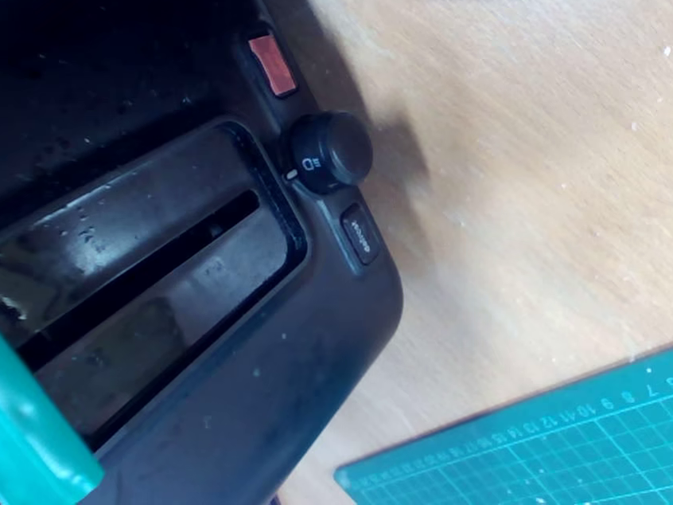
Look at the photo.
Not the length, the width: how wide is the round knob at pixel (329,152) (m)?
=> Looks like 0.037 metres.
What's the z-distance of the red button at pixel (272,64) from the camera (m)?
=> Maybe 0.260 metres.
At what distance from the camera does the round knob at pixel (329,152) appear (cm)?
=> About 25.1 centimetres.
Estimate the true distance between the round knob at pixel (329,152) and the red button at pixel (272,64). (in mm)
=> I'd say 48 millimetres.
